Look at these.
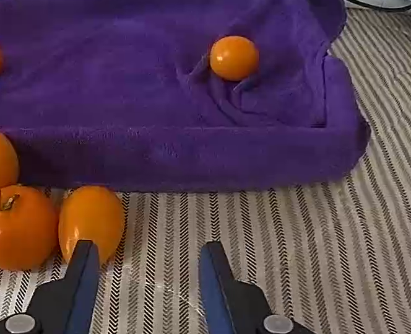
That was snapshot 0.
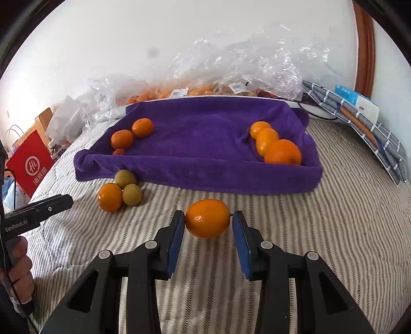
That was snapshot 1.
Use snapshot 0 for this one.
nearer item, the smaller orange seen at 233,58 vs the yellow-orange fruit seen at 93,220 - the yellow-orange fruit
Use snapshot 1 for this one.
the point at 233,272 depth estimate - 11 cm
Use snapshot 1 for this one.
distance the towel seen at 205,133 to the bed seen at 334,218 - 22 cm
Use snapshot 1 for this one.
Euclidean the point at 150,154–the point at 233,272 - 19 cm
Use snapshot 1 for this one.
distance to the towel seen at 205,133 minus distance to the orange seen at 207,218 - 14 cm
